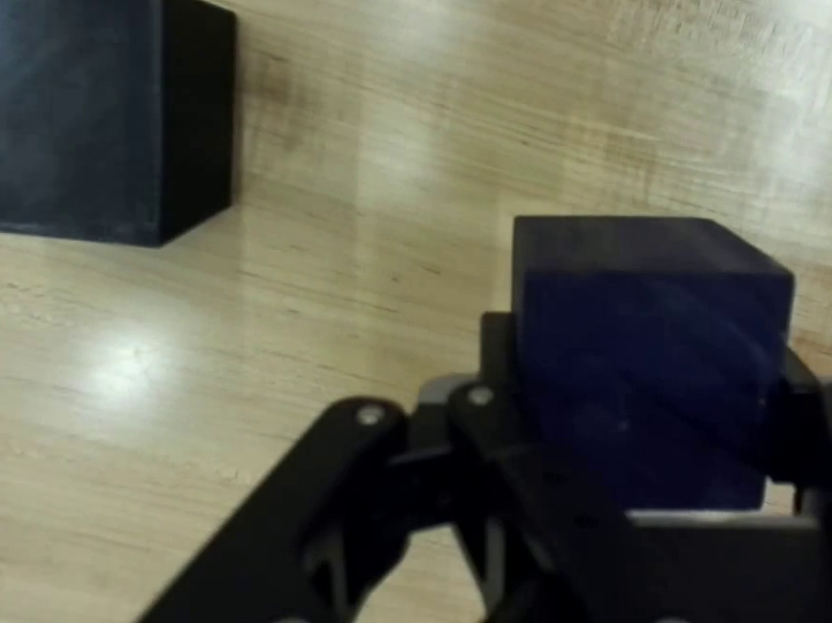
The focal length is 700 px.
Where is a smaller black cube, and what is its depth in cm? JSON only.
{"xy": [649, 326], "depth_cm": 13.1}
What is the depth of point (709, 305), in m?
0.130
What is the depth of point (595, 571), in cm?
7.6
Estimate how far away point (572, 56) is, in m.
0.244
